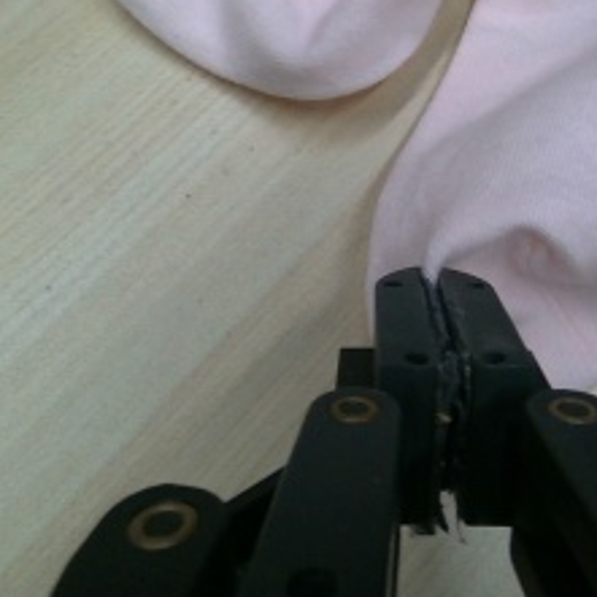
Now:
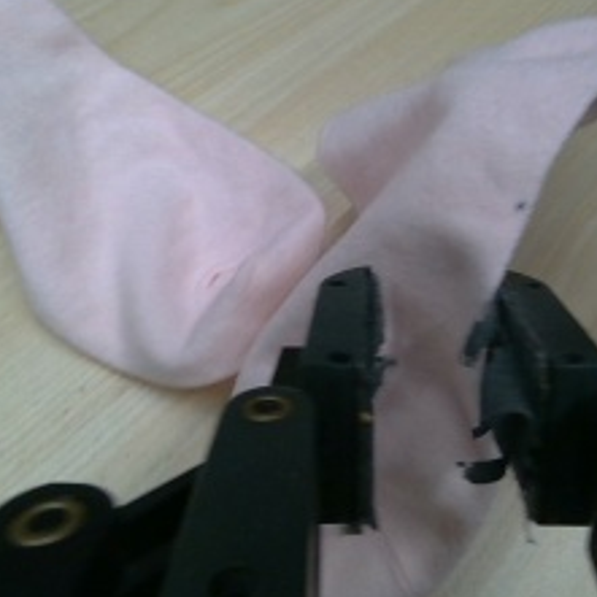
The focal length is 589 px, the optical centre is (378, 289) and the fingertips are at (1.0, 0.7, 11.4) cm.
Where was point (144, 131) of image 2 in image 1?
out of view
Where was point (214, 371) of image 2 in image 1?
[343, 80]
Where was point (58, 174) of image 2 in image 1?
out of view
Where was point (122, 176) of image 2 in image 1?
out of view
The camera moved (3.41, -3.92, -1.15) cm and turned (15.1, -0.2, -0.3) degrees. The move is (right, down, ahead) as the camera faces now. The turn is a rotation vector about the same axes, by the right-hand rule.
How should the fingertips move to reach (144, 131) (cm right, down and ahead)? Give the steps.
Same point in image 1: out of view, so can't triangulate
Estimated depth ~ 17.9 cm
Right of the camera = (x - centre x) * depth / focal length = (144 - 378) * 17.9 / 589 = -7.1 cm
Down from the camera = (y - centre y) * depth / focal length = (131 - 289) * 17.9 / 589 = -4.8 cm
Offset = (right, down, depth) - fingertips = (-7.1, -4.8, 17.9) - (1.0, 0.7, 11.4) = (-8.1, -5.5, 6.5) cm
Between the fingers? no
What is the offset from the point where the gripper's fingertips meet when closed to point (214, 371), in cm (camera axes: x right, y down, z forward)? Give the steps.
Same point in image 1: (343, 80)
Lens distortion: small
Without the rotation = (343, 80) rotated by (-15.1, 0.2, 0.3) degrees = (348, 243)
Disparity in x = 348 - 214 = 134 px
Pixels from centre = 348 - 378 = -30 px
Depth = (focal length * move right - pixels from centre * move ahead) / disparity = (589 * 3.41 - (-30) * (-1.15)) / 134 = (2008.49 - 34.5) / 134 = 1973.99 / 134 = 14.7 cm
Right of the camera = (x - centre x) * depth / focal length = (214 - 378) * 14.7 / 589 = -4.1 cm
Down from the camera = (y - centre y) * depth / focal length = (371 - 289) * 14.7 / 589 = 2.0 cm
Offset = (right, down, depth) - fingertips = (-4.1, 2.0, 14.7) - (1.0, 0.7, 11.4) = (-5.1, 1.3, 3.3) cm
Between the fingers? no
